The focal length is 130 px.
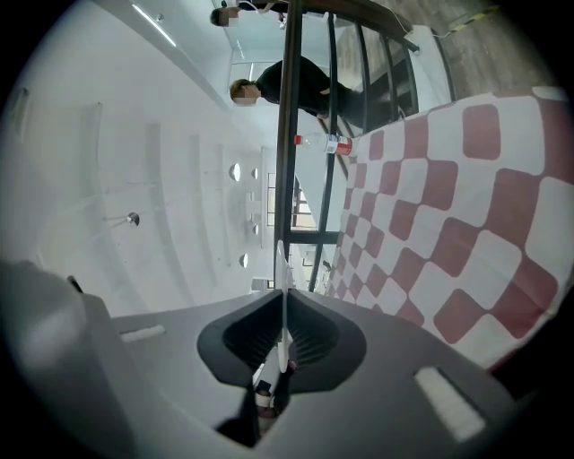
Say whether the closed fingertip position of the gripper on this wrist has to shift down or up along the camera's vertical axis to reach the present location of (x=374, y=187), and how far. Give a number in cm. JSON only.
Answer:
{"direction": "up", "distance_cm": 16.9}

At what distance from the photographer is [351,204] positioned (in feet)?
1.666

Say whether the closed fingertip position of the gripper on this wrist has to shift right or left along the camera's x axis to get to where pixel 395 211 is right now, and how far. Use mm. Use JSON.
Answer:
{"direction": "right", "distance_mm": 268}

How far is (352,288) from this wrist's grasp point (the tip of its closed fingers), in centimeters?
47.5

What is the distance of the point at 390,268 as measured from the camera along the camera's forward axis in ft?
0.952

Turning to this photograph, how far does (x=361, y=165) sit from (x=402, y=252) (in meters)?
0.320

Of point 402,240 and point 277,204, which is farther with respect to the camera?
point 277,204

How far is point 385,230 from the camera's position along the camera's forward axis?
320 mm

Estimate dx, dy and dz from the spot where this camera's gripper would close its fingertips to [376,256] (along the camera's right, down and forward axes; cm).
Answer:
(26.1, 3.6, 24.5)

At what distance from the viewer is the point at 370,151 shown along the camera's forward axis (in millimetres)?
364

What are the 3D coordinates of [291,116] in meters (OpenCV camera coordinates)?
(0.015, -0.474, 0.499)

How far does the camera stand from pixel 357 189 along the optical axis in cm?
46.1

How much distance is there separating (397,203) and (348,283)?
14.18 inches

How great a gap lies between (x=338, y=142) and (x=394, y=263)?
0.409 metres

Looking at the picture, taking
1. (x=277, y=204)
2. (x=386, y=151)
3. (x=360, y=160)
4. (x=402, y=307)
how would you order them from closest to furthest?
(x=402, y=307) → (x=386, y=151) → (x=360, y=160) → (x=277, y=204)

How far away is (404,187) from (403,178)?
0.071 feet

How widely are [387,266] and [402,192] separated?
18.9cm

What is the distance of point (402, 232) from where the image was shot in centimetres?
26.1

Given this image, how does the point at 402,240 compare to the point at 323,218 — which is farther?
the point at 323,218

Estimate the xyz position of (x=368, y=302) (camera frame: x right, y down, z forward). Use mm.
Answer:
(249, 240, 360)

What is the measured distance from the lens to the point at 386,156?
30.1 cm

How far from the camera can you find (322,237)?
717mm

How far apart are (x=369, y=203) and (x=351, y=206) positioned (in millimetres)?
119

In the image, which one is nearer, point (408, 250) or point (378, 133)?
point (408, 250)

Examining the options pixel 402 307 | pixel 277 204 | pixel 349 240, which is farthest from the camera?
pixel 277 204

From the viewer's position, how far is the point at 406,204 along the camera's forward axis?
24.8 cm

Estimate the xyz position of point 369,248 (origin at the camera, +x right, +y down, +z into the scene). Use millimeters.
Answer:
(251, 71, 388)
